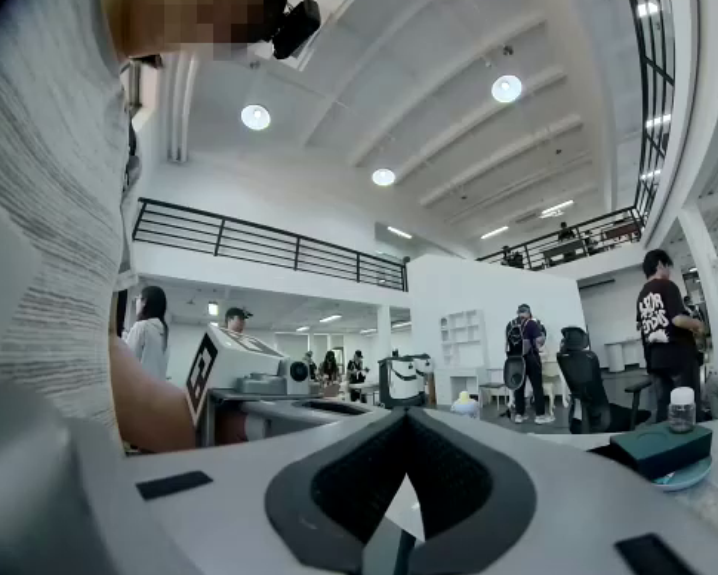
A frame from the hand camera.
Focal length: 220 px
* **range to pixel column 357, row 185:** 6.05 m
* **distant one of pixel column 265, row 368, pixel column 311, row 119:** Pixel column 311, row 119
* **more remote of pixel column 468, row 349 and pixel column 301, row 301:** Pixel column 301, row 301
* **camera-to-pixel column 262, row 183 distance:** 4.82 m
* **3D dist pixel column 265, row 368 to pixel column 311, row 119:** 6.04 m
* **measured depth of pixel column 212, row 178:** 4.30 m
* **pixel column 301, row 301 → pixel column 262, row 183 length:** 2.82 m
